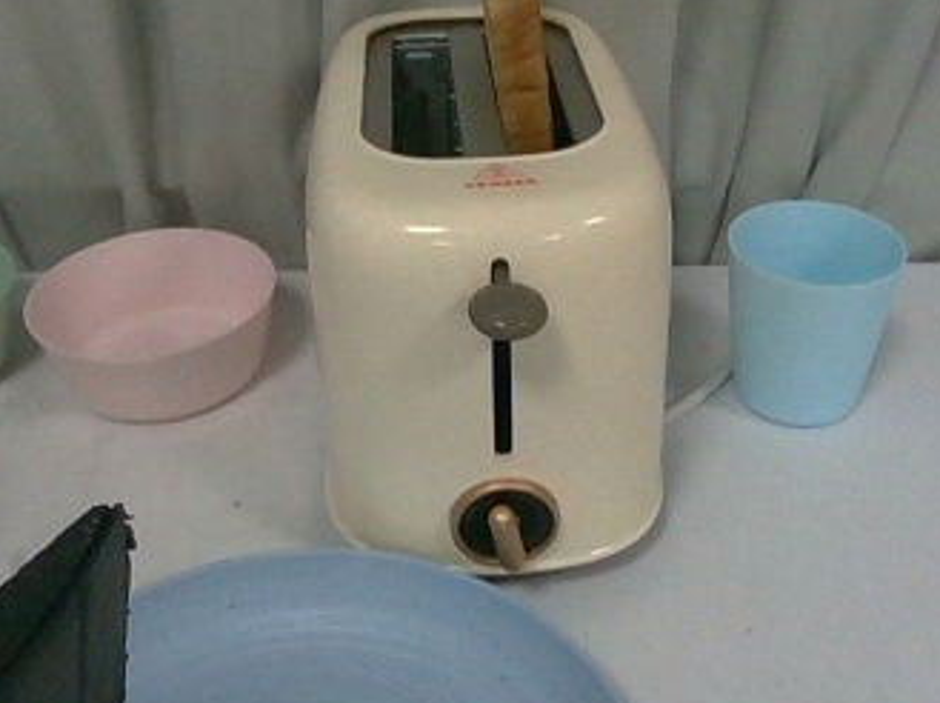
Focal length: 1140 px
Operator: If we only count the gripper's forward direction, how far is the cream toaster from the fingertips? Tell me briefly.
Robot: 22.7 centimetres.
